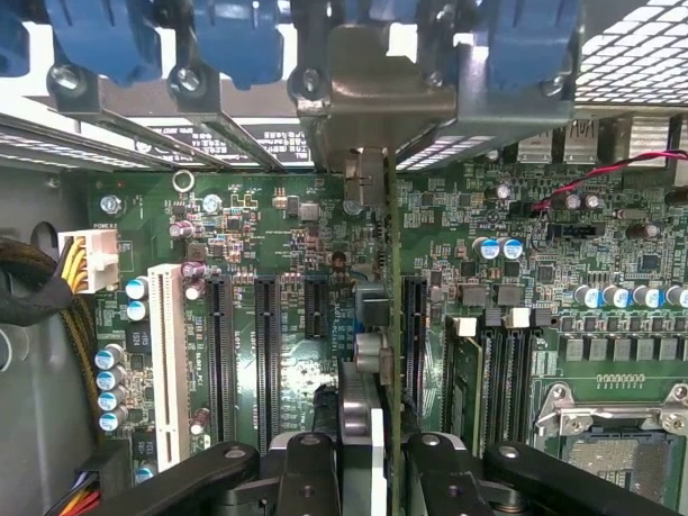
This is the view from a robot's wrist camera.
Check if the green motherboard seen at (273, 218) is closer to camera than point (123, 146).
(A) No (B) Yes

A

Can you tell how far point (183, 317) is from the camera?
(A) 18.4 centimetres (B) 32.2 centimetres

A

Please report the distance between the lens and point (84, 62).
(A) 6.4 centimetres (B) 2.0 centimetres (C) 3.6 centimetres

A

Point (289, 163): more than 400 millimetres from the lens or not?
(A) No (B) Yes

A

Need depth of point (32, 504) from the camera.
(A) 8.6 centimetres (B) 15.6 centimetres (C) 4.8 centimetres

B

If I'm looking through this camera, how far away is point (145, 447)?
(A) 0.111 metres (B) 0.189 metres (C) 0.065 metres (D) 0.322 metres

B

